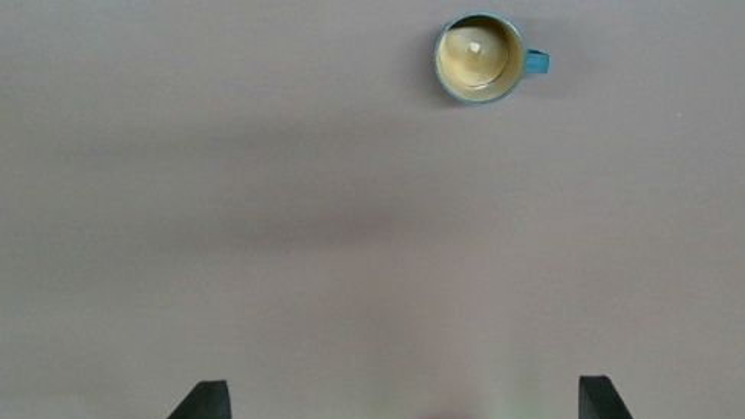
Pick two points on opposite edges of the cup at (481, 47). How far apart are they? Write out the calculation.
Actual size ≈ 9.1 cm
Opposite edges: (462, 15), (508, 92)
Size in the image = √((508 - 462)² + (92 - 15)²) = 90 px
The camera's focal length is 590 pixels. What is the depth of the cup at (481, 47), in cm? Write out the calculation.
Distance from the camera = focal length × actual size / size in the image = 590 × 9.1 / 90 = 59.7 cm
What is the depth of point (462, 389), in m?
0.723
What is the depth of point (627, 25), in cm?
60.4
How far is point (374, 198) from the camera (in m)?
0.657
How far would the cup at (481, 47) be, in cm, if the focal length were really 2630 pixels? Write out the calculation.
Distance from the camera = focal length × actual size / size in the image = 2630 × 9.1 / 90 = 265.9 cm
